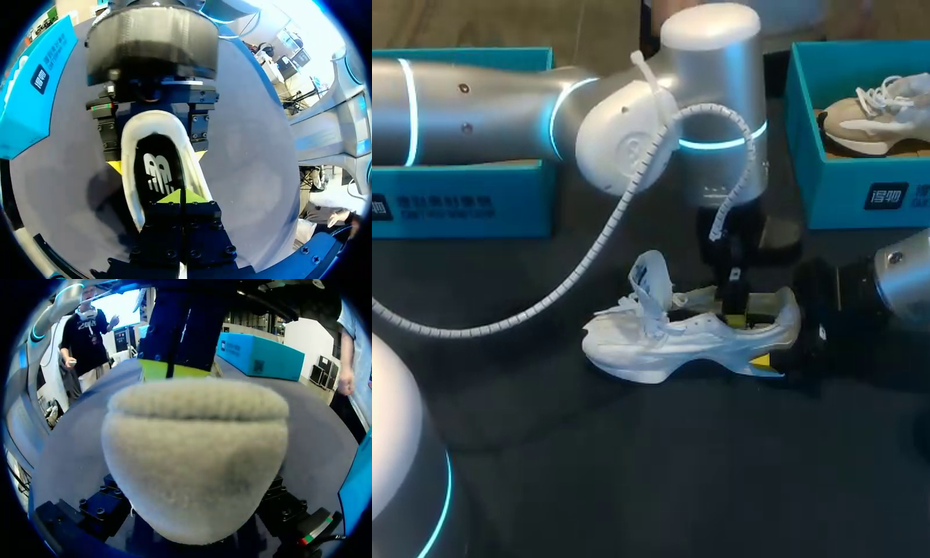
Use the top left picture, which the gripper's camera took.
- How do pixel (275,144) and pixel (105,192) compare, which is closer to the camera?
- pixel (105,192)
- I want to know how far the black insole at (157,174) is from the camera. I need it in mm.
- 135 millimetres
- Figure out the depth difference between pixel (228,213) and the closer pixel (118,155)
I need it in mm.
- 71 millimetres
- If you measured from the camera, would pixel (256,78) or pixel (159,158) be closer?
- pixel (159,158)
- Distance of pixel (277,144) from the lens, in mm?
- 257 millimetres
